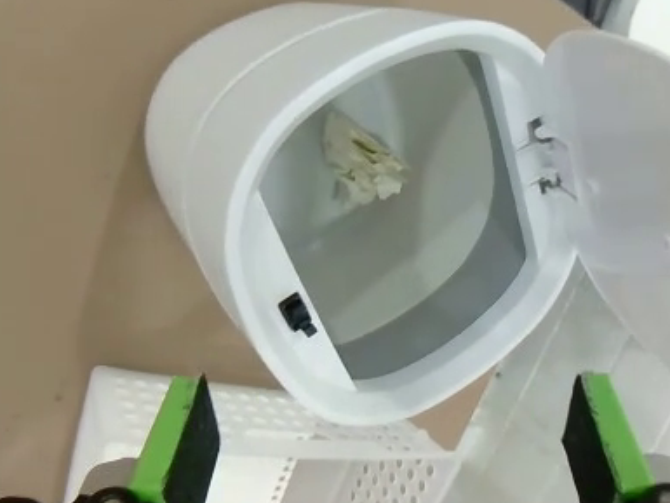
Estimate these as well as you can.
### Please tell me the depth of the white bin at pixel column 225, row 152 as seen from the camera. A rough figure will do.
7 inches

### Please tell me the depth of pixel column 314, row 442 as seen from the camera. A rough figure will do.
12 inches

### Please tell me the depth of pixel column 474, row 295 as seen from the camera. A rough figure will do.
10 inches

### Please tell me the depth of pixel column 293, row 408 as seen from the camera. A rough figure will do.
14 inches

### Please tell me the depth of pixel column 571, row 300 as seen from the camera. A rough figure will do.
59 inches

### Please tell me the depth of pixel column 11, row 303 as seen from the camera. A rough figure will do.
11 inches

